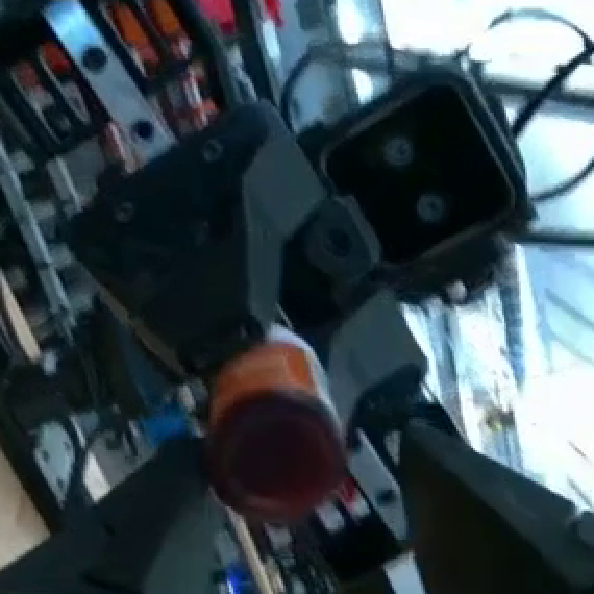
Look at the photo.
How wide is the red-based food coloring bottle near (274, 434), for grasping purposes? About 1.9 centimeters, judging by the image.
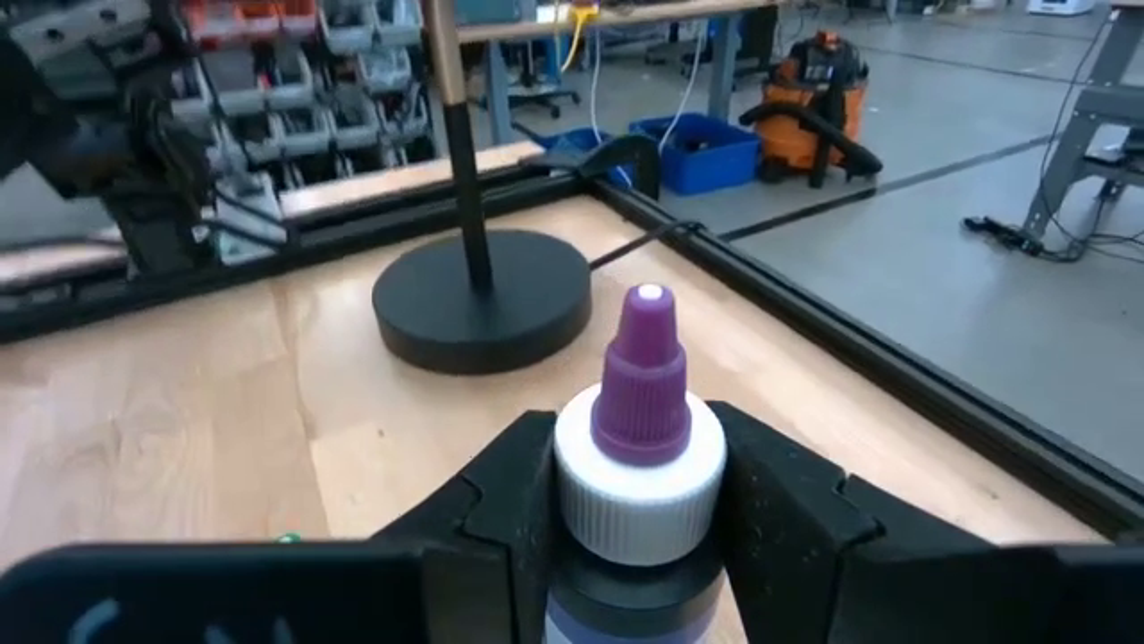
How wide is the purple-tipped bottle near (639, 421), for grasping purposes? About 1.1 centimeters, judging by the image.
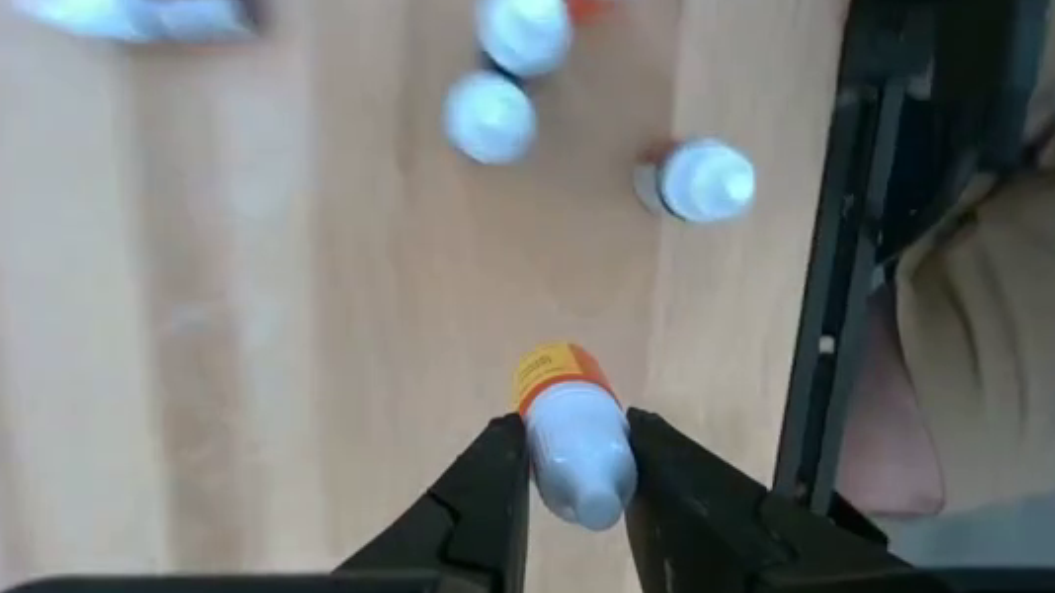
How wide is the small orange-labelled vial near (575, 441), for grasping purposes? About 1.5 centimeters, judging by the image.
